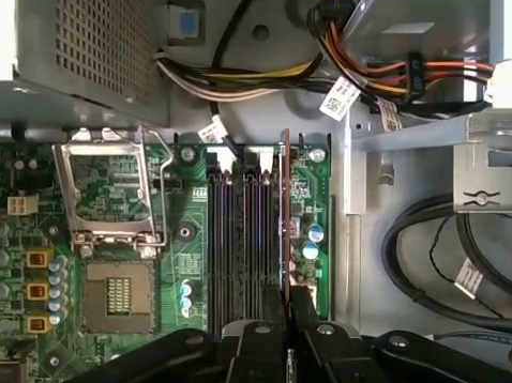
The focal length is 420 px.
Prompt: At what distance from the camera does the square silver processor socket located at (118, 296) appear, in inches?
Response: About 9.4 in

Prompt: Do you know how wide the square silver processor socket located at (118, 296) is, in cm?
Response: About 4.1 cm

